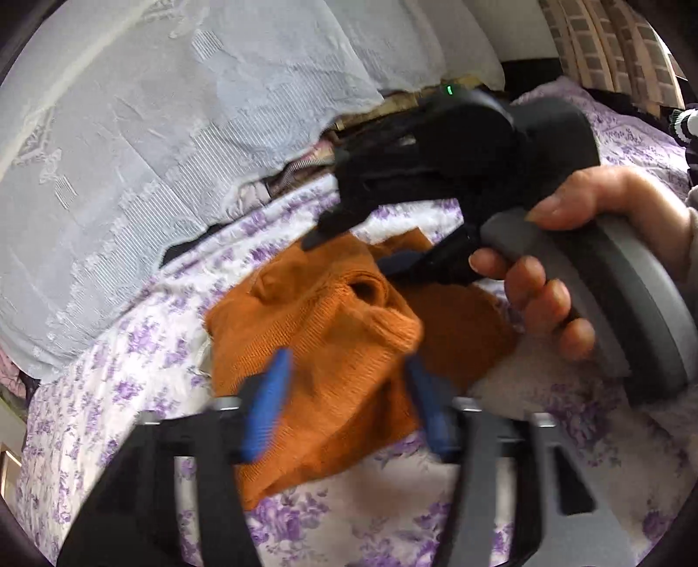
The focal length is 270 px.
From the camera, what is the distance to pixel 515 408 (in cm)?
10.2

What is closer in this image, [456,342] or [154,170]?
[456,342]

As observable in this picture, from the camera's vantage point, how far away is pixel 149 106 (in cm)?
33.8

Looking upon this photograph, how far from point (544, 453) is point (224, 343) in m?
0.18

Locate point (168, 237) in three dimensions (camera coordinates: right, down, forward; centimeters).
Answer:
(-38.4, -10.5, 48.4)

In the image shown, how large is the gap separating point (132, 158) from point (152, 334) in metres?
0.38

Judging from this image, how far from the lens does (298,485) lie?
0.369 feet

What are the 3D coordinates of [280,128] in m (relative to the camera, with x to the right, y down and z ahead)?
(-0.123, -0.298, 0.436)

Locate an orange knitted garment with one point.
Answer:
[332, 349]

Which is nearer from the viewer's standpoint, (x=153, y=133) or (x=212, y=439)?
(x=212, y=439)

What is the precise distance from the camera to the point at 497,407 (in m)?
0.11

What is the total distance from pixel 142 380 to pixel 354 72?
1.984 feet

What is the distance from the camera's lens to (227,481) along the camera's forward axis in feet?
0.15

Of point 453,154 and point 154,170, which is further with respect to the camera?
point 154,170

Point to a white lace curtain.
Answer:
(183, 144)

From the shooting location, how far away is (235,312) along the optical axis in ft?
0.61

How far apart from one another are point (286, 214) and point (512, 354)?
0.32 m

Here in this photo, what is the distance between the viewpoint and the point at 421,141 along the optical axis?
3.78 inches

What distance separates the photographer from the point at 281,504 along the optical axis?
0.11 meters
